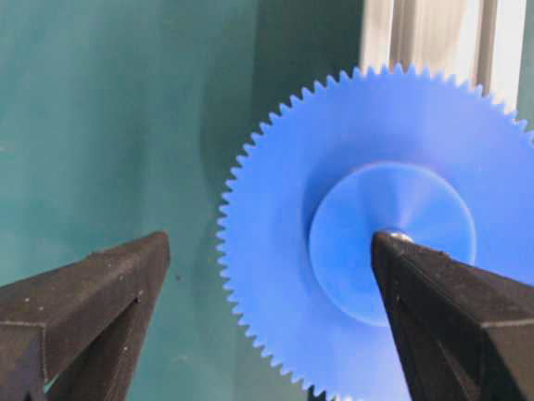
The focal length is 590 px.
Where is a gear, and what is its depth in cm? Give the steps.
Pixel: (406, 153)
Opposite edges: (245, 324), (525, 122)
Size in the image = √((525 − 245)² + (324 − 122)²) = 345 px
Physical size ≈ 10.5 cm
Depth = focal length × physical size ÷ size in the image = 590 × 10.5 ÷ 345 = 18.0 cm
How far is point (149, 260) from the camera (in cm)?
14.6
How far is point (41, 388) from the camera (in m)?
0.091
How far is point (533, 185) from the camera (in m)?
0.174
